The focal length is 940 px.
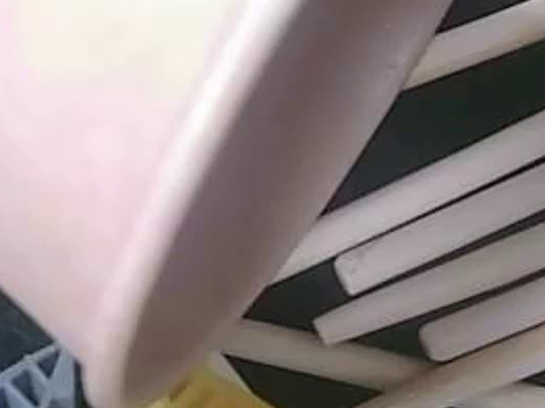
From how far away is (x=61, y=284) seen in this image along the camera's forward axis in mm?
68

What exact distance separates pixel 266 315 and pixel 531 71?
5.2 centimetres

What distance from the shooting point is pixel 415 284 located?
0.14 meters

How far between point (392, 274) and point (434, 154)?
1.8cm

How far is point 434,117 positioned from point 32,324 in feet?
0.21

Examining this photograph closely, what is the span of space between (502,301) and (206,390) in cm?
4.8

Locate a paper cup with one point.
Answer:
(19, 7)

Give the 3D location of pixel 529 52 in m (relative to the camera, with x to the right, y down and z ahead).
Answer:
(0.037, -0.022, 0.141)

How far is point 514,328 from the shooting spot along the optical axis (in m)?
0.14

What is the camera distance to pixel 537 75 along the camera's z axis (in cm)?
14.1

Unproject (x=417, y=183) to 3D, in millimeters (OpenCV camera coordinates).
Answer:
(21, -3, 138)

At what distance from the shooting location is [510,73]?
0.14 metres

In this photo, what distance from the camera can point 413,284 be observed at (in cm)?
13.7

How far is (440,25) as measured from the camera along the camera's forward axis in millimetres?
141

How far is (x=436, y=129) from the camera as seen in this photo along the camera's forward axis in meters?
0.14
